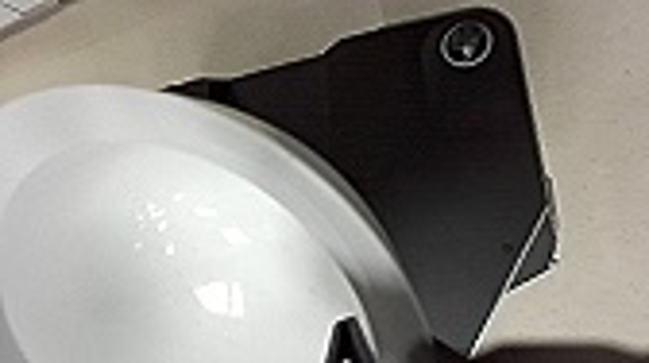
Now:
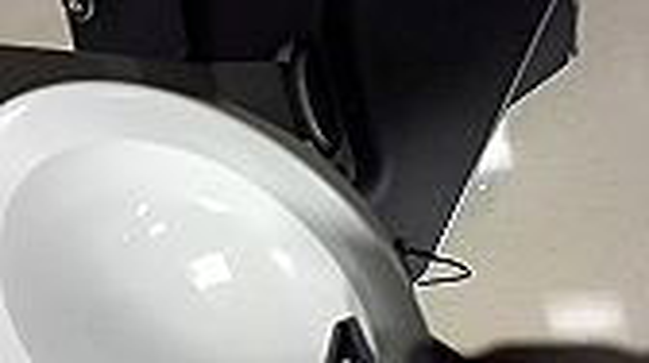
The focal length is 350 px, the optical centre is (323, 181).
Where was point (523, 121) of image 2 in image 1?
[517, 297]
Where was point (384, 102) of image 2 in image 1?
hidden
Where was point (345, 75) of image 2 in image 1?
hidden
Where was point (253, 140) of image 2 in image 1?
moved
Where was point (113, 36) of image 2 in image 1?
hidden
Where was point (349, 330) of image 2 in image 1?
on the gripper
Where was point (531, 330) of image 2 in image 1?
out of view
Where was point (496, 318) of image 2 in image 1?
out of view
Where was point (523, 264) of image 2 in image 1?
out of view
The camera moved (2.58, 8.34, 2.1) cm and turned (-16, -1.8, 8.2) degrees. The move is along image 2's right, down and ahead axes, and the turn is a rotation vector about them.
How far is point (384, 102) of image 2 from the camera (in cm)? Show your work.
In image 1: hidden, so can't triangulate
Estimated depth ≈ 36.5 cm
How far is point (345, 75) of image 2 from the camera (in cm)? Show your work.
In image 1: hidden, so can't triangulate
Estimated depth ≈ 37.3 cm
